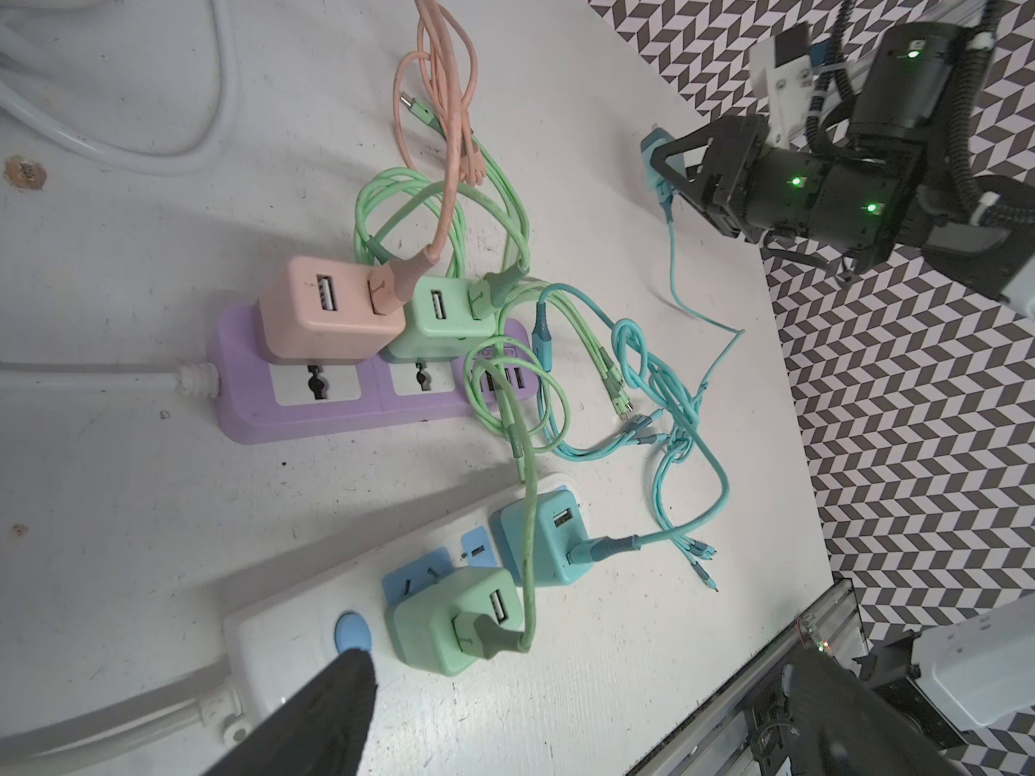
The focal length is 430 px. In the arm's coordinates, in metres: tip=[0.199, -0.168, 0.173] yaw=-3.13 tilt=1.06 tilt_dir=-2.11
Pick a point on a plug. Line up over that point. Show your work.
Plug: pixel (322, 324)
Where the gripper would land: (331, 639)
Offset right in the picture ~ -0.045 m
Offset up in the picture ~ 0.101 m
Picture right, in the arm's axes = (cos(yaw), sin(yaw)) = (cos(-3.13), sin(-3.13)) = (-1.000, -0.012)
Picture up, in the arm's axes = (-sin(yaw), cos(yaw)) = (0.012, -1.000)
Move = offset right * picture right + offset up * picture up = -0.045 * (-1.000, -0.012) + 0.101 * (0.012, -1.000) = (0.046, -0.100) m
Goal = tip + move = (0.199, -0.168) + (0.046, -0.100) = (0.245, -0.268) m
Distance to move = sqrt(0.046**2 + (-0.100)**2) = 0.110 m
Lined up already (within 0.02 m)? 0.110 >= 0.02, so no
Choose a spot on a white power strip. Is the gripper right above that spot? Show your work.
White power strip: pixel (279, 638)
Where the gripper would land: (331, 639)
Offset right in the picture ~ -0.028 m
Offset up in the picture ~ 0.002 m
Picture right, in the arm's axes = (cos(yaw), sin(yaw)) = (cos(-3.13), sin(-3.13)) = (-1.000, -0.012)
Picture up, in the arm's axes = (-sin(yaw), cos(yaw)) = (0.012, -1.000)
Move = offset right * picture right + offset up * picture up = -0.028 * (-1.000, -0.012) + 0.002 * (0.012, -1.000) = (0.028, -0.002) m
Goal = tip + move = (0.199, -0.168) + (0.028, -0.002) = (0.227, -0.170) m
Distance to move = sqrt(0.028**2 + (-0.002)**2) = 0.028 m
Lined up (within 0.02 m)? 0.028 >= 0.02, so no
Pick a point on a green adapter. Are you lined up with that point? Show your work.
Green adapter: pixel (479, 589)
Where the gripper would land: (331, 639)
Offset right in the picture ~ 0.030 m
Offset up in the picture ~ 0.019 m
Picture right, in the arm's axes = (cos(yaw), sin(yaw)) = (cos(-3.13), sin(-3.13)) = (-1.000, -0.012)
Picture up, in the arm's axes = (-sin(yaw), cos(yaw)) = (0.012, -1.000)
Move = offset right * picture right + offset up * picture up = 0.030 * (-1.000, -0.012) + 0.019 * (0.012, -1.000) = (-0.030, -0.019) m
Goal = tip + move = (0.199, -0.168) + (-0.030, -0.019) = (0.169, -0.187) m
Distance to move = sqrt((-0.030)**2 + (-0.019)**2) = 0.036 m
Lined up (within 0.02 m)? 0.036 >= 0.02, so no
